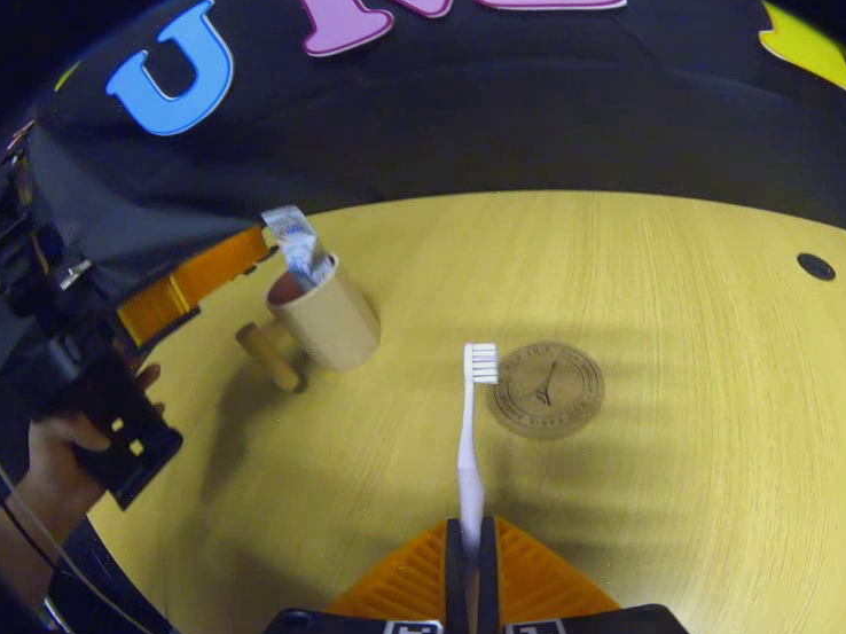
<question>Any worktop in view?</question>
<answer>Yes.</answer>
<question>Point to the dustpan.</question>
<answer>Not found.</answer>
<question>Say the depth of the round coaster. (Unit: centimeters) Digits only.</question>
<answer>28.4</answer>
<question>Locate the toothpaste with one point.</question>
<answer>[294, 247]</answer>
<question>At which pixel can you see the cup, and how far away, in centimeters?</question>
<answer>[328, 315], 30.5 cm</answer>
